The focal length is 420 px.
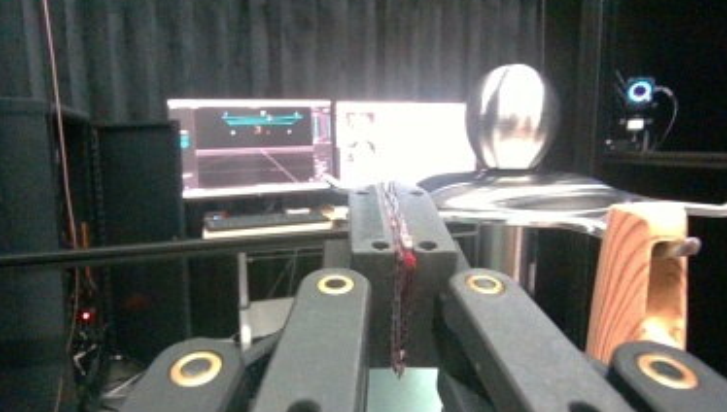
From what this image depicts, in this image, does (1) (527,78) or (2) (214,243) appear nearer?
(1) (527,78)

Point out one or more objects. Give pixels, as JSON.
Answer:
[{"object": "wooden handle", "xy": [638, 282]}]

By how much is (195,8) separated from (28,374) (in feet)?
5.01

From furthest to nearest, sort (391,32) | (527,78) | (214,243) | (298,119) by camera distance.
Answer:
(391,32) → (298,119) → (214,243) → (527,78)

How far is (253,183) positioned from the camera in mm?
1552

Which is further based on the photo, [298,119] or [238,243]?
[298,119]

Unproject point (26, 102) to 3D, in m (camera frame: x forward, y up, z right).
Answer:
(1.116, 0.287, -0.930)

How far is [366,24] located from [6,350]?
1903 millimetres

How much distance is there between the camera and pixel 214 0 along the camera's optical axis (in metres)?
1.85

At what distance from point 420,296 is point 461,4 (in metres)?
2.46

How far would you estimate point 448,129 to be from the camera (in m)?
1.80

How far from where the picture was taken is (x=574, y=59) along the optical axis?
1402 mm

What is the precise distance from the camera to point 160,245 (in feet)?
3.23

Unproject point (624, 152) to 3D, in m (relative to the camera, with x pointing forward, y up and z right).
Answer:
(1.313, 0.163, 0.796)

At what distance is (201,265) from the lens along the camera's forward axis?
1960mm

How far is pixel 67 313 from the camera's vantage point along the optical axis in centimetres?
122.0

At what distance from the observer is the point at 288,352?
0.190ft

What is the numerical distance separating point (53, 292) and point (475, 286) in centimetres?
145.1
